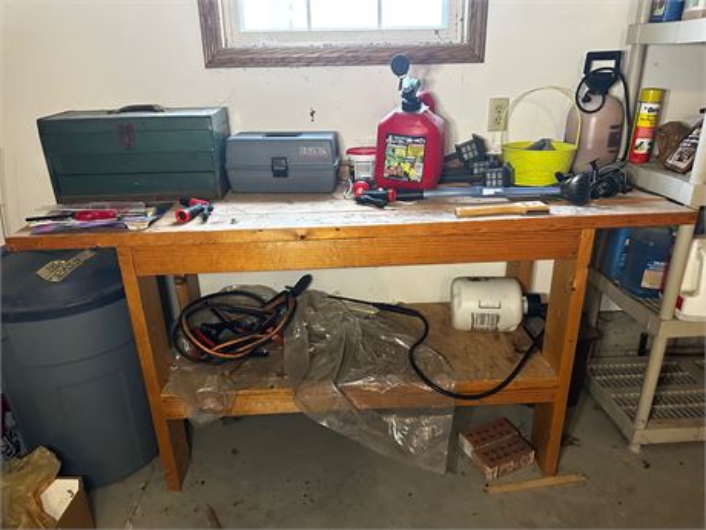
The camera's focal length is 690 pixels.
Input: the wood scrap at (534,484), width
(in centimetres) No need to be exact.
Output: 3 cm or so.
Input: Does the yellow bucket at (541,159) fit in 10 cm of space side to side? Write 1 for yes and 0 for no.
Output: 0
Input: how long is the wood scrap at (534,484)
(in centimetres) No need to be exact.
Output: It comes to about 30 cm.
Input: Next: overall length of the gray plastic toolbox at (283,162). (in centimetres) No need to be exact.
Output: I'd put the gray plastic toolbox at (283,162) at 32 cm.
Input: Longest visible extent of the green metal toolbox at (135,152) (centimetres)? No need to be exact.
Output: Around 50 cm, longest side.
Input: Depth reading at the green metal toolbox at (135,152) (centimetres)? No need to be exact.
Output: Somewhere near 191 cm.
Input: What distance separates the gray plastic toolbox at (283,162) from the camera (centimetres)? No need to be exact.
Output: 196 cm, roughly.
